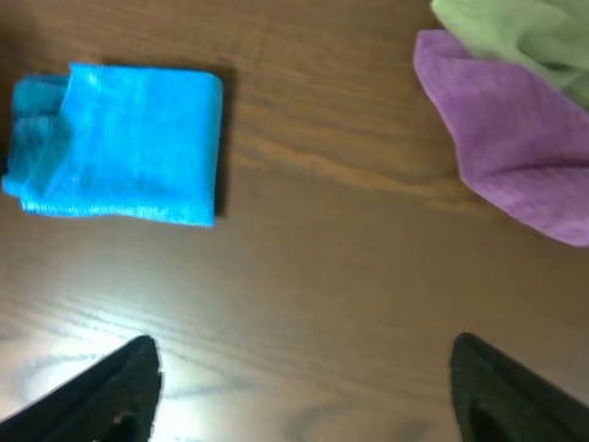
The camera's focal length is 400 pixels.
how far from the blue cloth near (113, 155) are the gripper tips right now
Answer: Estimated at 26.6 centimetres.
